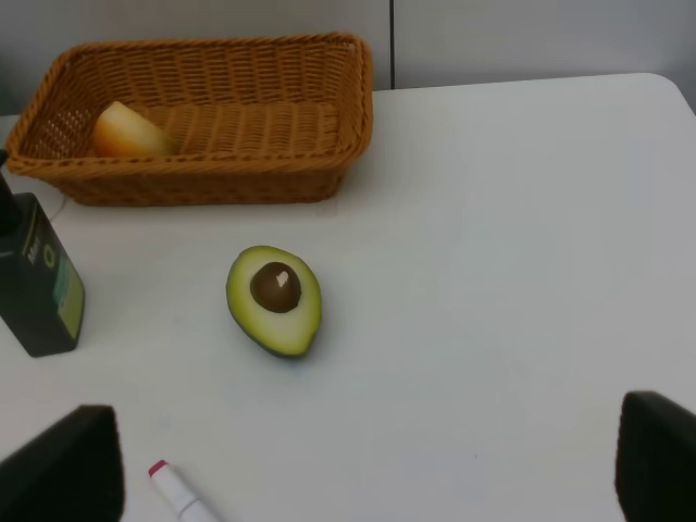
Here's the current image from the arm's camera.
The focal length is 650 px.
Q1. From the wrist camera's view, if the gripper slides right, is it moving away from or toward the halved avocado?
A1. away from

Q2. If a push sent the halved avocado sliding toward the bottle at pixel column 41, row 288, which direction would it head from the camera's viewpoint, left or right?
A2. left

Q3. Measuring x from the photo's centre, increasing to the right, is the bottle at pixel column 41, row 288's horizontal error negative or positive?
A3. negative

